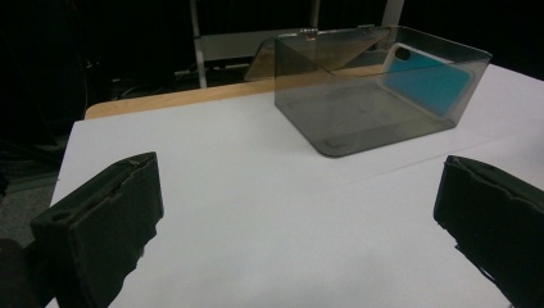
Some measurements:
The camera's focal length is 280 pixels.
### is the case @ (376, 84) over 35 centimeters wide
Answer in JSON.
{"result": false}

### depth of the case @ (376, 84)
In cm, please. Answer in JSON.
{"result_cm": 28.2}

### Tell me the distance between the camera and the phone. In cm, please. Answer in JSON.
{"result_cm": 30.6}

